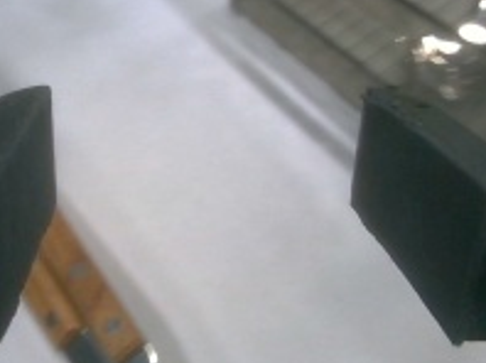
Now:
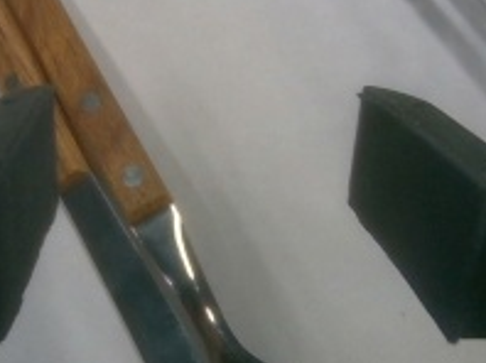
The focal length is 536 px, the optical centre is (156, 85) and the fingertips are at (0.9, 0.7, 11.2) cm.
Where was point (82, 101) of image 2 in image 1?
[70, 272]
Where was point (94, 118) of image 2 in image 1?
[81, 284]
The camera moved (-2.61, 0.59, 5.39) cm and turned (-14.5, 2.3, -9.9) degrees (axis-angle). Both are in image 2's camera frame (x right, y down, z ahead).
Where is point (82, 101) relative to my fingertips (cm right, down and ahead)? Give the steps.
In image 1: (70, 272)
Lens distortion: small
Corrected for the turn = (70, 272) rotated by (14.5, -2.3, 9.9) degrees = (34, 113)
Shift in x = 34 - 82 = -48 px
Pixels from centre = 34 - 156 = -122 px
Depth = (focal length * move right - pixels from centre * move ahead) / shift = (536 * (-2.61) - (-122) * 5.39) / (-48) = (-1398.96 - (-657.58)) / (-48) = -741.38 / (-48) = 15.4 cm
Right of the camera = (x - centre x) * depth / focal length = (82 - 156) * 15.4 / 536 = -2.1 cm
Down from the camera = (y - centre y) * depth / focal length = (101 - 85) * 15.4 / 536 = 0.5 cm
From the fingertips = (right, down, depth) - fingertips = (-2.1, 0.5, 15.4) - (0.9, 0.7, 11.2) = (-3.0, -0.2, 4.2) cm
Between the fingers? no
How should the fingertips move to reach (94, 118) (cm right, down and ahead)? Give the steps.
In image 1: (81, 284)
Lens distortion: small
Corrected for the turn = (81, 284) rotated by (14.5, -2.3, 9.9) degrees = (43, 125)
Shift in x = 43 - 94 = -51 px
Pixels from centre = 43 - 156 = -113 px
Depth = (focal length * move right - pixels from centre * move ahead) / shift = (536 * (-2.61) - (-113) * 5.39) / (-51) = (-1398.96 - (-609.07)) / (-51) = -789.89 / (-51) = 15.5 cm
Right of the camera = (x - centre x) * depth / focal length = (94 - 156) * 15.5 / 536 = -1.8 cm
Down from the camera = (y - centre y) * depth / focal length = (118 - 85) * 15.5 / 536 = 1.0 cm
From the fingertips = (right, down, depth) - fingertips = (-1.8, 1.0, 15.5) - (0.9, 0.7, 11.2) = (-2.7, 0.3, 4.3) cm
Between the fingers? no
